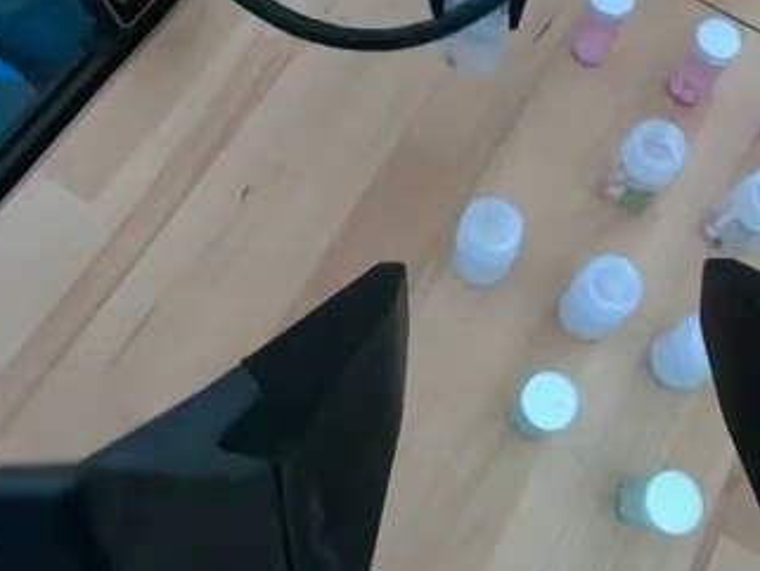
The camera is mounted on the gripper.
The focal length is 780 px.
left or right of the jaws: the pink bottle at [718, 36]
right
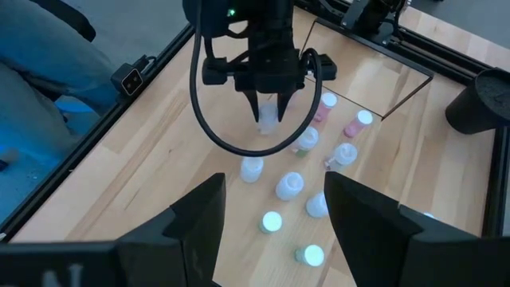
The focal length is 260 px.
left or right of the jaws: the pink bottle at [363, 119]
right
